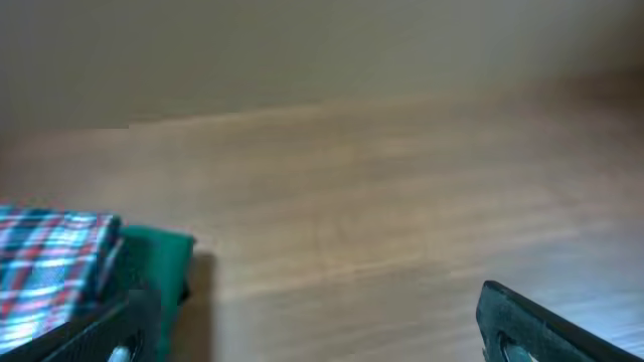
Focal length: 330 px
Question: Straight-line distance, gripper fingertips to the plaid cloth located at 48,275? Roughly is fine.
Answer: 26 cm

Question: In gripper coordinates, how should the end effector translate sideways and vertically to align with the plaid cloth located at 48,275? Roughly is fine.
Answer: 21 cm left, 10 cm down

